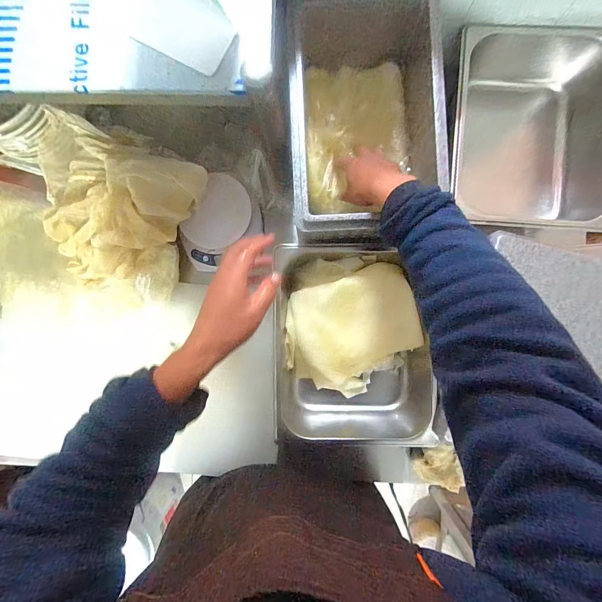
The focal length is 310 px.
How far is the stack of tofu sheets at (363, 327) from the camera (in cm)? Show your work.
Edges: (352, 256), (352, 397)
Real size ≈ 25.3 cm
Size in pixels = 397 − 256 = 141 px
Depth = focal length × real size / size in pixels = 310 × 25.3 / 141 = 55.6 cm
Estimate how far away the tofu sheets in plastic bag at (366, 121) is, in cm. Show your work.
Edges: (354, 67), (354, 212)
Real size ≈ 24.9 cm
Size in pixels = 212 − 67 = 145 px
Depth = focal length × real size / size in pixels = 310 × 24.9 / 145 = 53.2 cm
